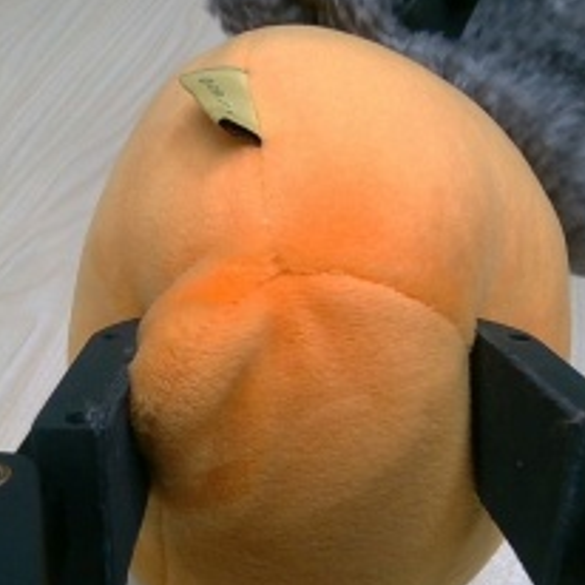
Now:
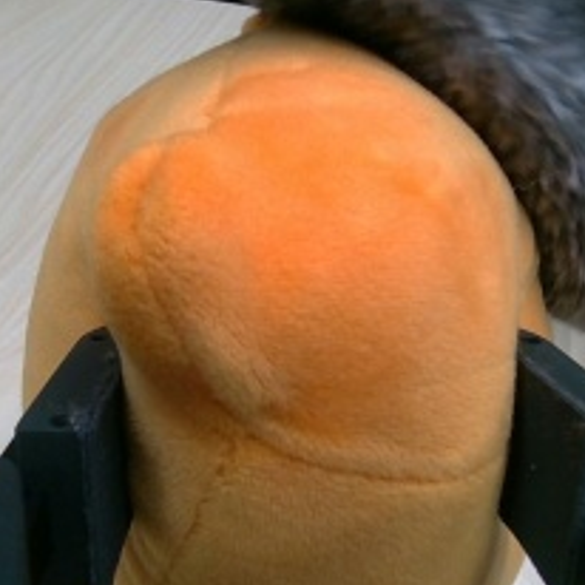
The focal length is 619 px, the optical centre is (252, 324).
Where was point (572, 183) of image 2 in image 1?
moved
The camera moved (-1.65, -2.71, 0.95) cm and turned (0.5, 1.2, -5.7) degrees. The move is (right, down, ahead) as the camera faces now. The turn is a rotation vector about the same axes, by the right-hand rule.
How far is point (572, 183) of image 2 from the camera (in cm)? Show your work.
In image 1: it moved, so can't triangulate
Depth: about 10.7 cm
